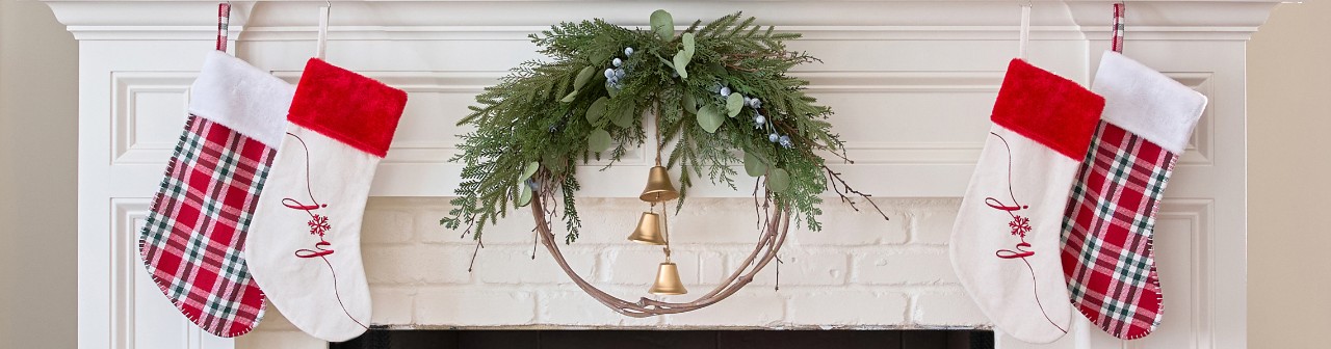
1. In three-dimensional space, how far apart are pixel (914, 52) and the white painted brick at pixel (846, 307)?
0.47 meters.
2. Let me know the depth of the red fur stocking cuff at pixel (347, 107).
1.67 meters.
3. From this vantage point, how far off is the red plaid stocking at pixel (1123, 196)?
1.69 meters.
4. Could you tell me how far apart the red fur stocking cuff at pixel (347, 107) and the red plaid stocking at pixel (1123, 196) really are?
1.31 meters.
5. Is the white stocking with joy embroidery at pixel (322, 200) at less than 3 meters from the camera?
Yes.
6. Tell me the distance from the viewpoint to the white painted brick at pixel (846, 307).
1.80 meters.
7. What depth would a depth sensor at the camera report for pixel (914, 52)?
1.74 meters.
